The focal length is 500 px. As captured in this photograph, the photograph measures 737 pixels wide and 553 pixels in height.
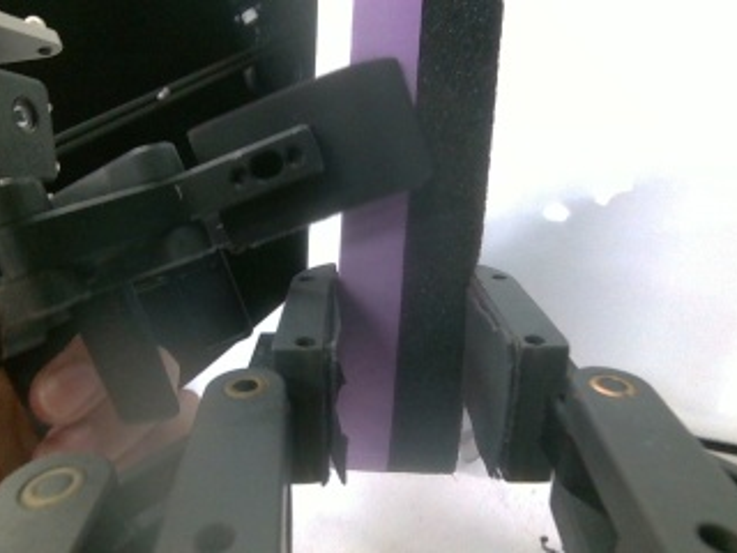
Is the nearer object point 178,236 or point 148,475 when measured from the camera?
point 148,475

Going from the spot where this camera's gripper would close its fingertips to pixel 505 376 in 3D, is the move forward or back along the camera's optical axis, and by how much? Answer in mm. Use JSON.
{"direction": "back", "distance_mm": 34}

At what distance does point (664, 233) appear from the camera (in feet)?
0.492

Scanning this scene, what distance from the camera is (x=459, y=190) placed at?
0.088 metres

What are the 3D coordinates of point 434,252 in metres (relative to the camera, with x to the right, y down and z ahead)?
(0.012, -0.004, 0.092)

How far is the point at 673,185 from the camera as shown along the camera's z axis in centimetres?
14.9

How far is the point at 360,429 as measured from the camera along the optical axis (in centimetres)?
10.0

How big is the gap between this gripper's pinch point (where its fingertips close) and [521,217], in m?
0.096

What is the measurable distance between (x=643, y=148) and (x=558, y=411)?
11.6 cm

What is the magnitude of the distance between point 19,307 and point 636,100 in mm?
173

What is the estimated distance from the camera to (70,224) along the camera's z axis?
0.075 meters

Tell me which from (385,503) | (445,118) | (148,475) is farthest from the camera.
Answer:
(385,503)

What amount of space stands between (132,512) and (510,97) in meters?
0.187

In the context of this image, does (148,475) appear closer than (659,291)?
Yes

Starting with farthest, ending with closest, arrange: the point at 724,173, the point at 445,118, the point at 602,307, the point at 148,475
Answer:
the point at 602,307
the point at 724,173
the point at 445,118
the point at 148,475

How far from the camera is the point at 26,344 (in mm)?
88

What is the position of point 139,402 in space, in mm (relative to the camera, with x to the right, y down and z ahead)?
(-49, 27, 105)

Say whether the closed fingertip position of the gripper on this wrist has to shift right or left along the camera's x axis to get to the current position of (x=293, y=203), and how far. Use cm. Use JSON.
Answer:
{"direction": "left", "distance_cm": 1.9}

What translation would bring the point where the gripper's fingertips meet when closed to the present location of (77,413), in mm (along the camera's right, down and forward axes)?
(-76, 27, 6)

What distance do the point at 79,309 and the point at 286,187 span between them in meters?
0.052

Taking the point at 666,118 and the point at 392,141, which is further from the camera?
the point at 666,118

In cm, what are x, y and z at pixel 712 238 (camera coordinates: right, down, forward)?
(9.5, -1.1, 14.1)

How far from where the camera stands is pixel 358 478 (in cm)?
23.6

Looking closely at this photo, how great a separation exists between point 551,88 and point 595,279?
0.072 metres

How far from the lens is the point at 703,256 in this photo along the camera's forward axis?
5.59 inches

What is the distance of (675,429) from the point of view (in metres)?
0.063

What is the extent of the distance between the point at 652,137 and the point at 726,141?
0.065 ft
